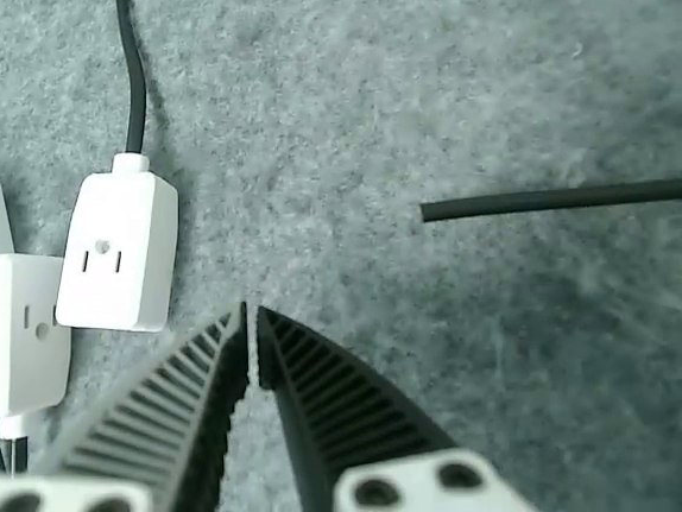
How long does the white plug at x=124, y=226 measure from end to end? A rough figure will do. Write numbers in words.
six centimetres

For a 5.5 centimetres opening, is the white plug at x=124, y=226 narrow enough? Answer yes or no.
yes

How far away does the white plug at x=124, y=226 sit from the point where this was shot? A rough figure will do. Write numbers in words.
seventeen centimetres

